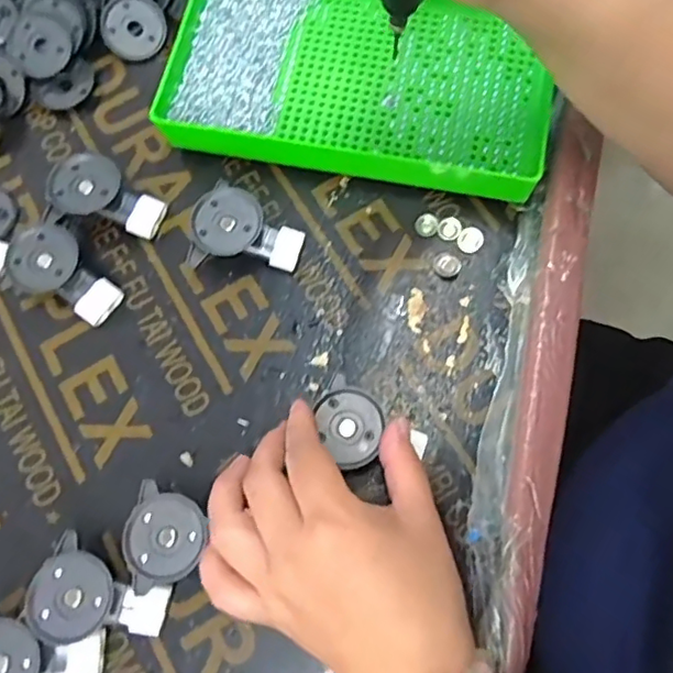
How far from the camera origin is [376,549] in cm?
27.2

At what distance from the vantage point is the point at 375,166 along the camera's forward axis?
38.1cm

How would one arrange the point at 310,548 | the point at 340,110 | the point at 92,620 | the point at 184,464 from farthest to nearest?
the point at 340,110, the point at 184,464, the point at 92,620, the point at 310,548

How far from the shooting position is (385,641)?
26.2 centimetres

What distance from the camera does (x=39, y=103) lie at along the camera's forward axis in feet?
1.445

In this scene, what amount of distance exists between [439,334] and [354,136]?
0.469 ft

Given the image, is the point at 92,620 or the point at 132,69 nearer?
the point at 92,620

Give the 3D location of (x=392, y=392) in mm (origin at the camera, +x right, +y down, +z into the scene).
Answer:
(34, 33, 370)

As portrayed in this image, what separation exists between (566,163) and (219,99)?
0.232 meters

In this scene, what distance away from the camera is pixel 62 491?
37.4cm

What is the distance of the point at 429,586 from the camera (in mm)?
277

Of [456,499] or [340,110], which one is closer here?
[456,499]

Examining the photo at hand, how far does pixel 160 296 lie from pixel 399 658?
25.3 centimetres

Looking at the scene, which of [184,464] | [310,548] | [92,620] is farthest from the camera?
[184,464]

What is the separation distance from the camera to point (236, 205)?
38.1cm

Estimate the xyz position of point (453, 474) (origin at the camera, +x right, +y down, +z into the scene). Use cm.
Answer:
(6.9, 8.0, 35.4)

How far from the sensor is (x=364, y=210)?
40.1cm

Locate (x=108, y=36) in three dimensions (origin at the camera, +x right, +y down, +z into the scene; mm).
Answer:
(-161, -213, 439)

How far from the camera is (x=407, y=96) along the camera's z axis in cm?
40.5

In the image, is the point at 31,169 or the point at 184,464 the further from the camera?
the point at 31,169

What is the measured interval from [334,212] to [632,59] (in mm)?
193

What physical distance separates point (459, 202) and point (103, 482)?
0.277 m

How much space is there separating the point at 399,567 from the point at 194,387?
174mm
